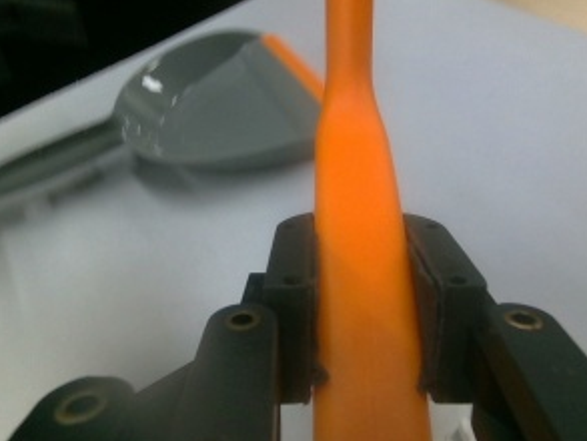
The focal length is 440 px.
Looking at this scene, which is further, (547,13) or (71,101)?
(71,101)

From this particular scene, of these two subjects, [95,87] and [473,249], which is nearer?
[473,249]

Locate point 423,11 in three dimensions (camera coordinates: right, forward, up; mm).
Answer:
(114, 373, 182)

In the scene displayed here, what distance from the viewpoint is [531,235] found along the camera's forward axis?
0.697 ft

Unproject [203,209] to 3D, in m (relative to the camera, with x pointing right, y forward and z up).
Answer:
(-0.058, 0.288, 0.007)

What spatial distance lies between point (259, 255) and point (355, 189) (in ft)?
0.532

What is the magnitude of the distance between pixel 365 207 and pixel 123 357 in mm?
189

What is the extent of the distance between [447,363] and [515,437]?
1.8 centimetres

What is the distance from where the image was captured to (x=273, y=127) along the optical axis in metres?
0.319

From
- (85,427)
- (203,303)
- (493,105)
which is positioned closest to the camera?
(85,427)

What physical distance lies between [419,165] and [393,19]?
0.600ft

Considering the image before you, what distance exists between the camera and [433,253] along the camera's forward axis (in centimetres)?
8.5

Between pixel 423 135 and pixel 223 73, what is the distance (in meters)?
0.196

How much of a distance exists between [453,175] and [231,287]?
5.62 inches

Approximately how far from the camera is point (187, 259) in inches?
10.39

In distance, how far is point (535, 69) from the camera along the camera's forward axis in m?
0.288

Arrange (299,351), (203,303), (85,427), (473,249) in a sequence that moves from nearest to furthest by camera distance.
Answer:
1. (85,427)
2. (299,351)
3. (473,249)
4. (203,303)

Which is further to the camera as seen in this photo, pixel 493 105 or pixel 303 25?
pixel 303 25

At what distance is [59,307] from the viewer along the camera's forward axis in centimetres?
26.7

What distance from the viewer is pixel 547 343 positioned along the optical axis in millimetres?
61

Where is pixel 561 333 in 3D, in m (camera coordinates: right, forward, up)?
(0.041, 0.063, -0.017)

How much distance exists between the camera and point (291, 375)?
7.9 cm

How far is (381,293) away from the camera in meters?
0.086
